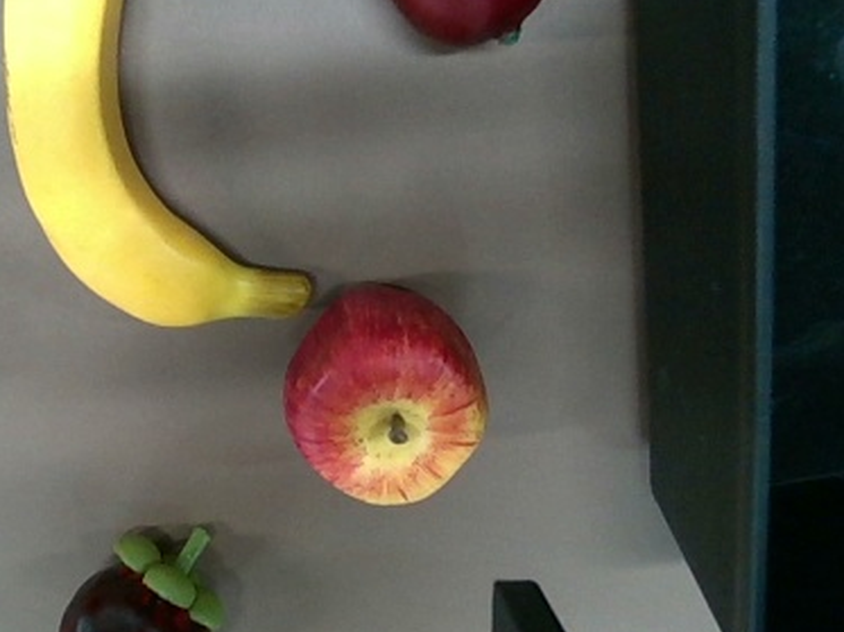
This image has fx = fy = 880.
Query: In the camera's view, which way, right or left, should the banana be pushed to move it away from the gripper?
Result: left
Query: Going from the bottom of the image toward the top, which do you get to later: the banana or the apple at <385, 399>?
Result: the banana
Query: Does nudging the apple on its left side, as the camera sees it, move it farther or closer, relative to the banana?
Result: farther
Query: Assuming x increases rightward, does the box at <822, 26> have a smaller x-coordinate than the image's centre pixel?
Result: no
